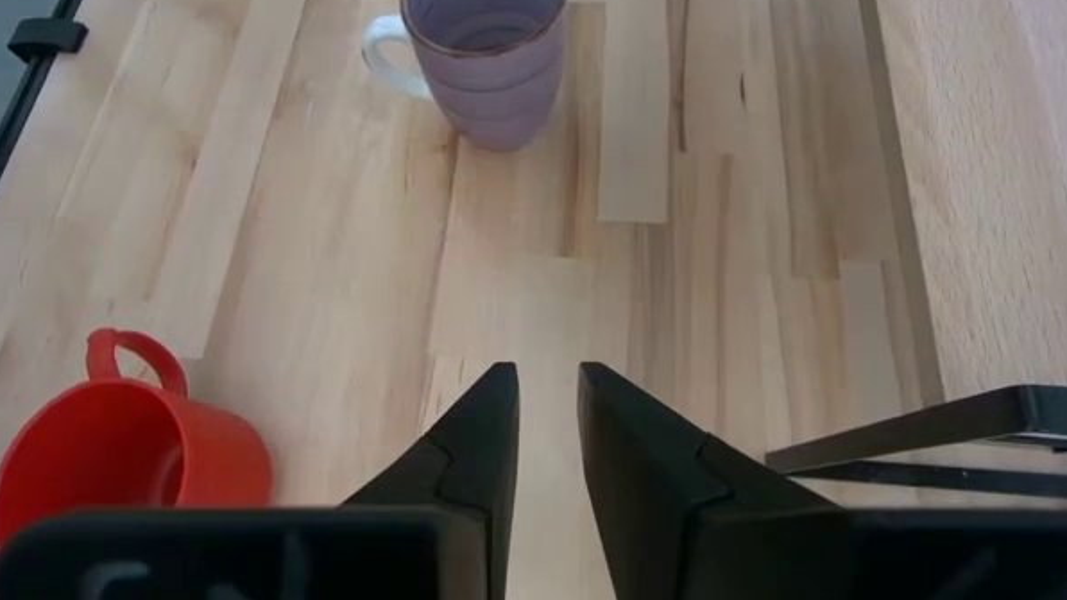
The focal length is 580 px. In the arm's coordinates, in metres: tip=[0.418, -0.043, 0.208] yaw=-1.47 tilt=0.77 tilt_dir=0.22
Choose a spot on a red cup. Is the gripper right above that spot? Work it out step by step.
Red cup: pixel (124, 445)
Where the gripper would land: (563, 480)
Error right in the picture ≈ -0.220 m
Error up in the picture ≈ 0.012 m
Picture right, in the arm's axes = (cos(yaw), sin(yaw)) = (cos(-1.47), sin(-1.47)) = (0.101, -0.995)
Picture up, in the arm's axes = (-sin(yaw), cos(yaw)) = (0.995, 0.101)
Move = error right × picture right + error up × picture up = -0.220 × (0.101, -0.995) + 0.012 × (0.995, 0.101) = (-0.010, 0.220) m
Goal = tip + move = (0.418, -0.043) + (-0.010, 0.220) = (0.408, 0.177) m
Length of the move = √((-0.010)² + 0.220²) = 0.220 m
Lined up (within 0.02 m)? 0.220 ≥ 0.02, so no
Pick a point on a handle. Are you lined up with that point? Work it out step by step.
Handle: pixel (108, 337)
Where the gripper would land: (563, 480)
Error right in the picture ≈ -0.213 m
Error up in the picture ≈ 0.058 m
Picture right, in the arm's axes = (cos(yaw), sin(yaw)) = (cos(-1.47), sin(-1.47)) = (0.101, -0.995)
Picture up, in the arm's axes = (-sin(yaw), cos(yaw)) = (0.995, 0.101)
Move = error right × picture right + error up × picture up = -0.213 × (0.101, -0.995) + 0.058 × (0.995, 0.101) = (0.036, 0.218) m
Goal = tip + move = (0.418, -0.043) + (0.036, 0.218) = (0.454, 0.175) m
Length of the move = √(0.036² + 0.218²) = 0.221 m
Lined up (within 0.02 m)? 0.221 ≥ 0.02, so no
